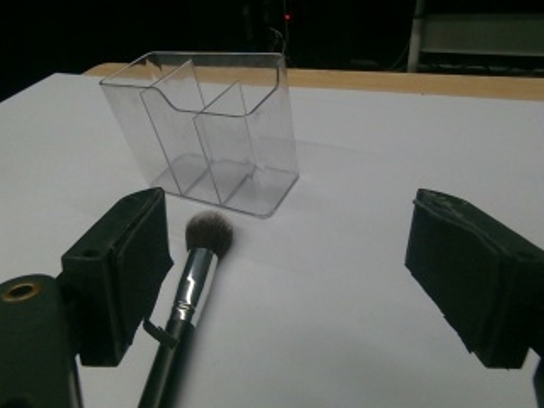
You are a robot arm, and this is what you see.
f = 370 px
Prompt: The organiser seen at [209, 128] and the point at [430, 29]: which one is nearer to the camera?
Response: Looks like the organiser seen at [209, 128].

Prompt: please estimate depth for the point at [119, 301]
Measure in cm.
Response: Its depth is about 7.1 centimetres.

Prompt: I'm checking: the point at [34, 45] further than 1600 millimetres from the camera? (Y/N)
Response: N

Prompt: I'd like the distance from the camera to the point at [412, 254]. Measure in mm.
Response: 100 millimetres.

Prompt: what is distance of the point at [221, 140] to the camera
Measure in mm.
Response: That's 241 millimetres.

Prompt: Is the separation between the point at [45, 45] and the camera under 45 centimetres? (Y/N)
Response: N

